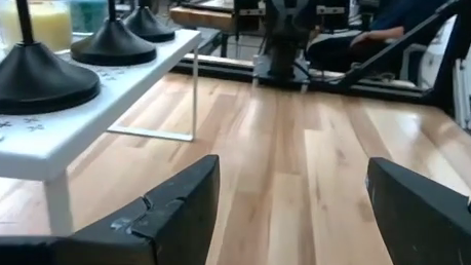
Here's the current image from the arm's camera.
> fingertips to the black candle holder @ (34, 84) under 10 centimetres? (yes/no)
No.
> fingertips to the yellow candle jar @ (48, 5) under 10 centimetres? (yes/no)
No.
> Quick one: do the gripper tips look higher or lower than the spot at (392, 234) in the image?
Higher.
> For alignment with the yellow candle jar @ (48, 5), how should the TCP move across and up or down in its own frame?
19.8 centimetres to the left, 5.1 centimetres up.
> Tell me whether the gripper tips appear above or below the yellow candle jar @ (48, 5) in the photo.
Below.
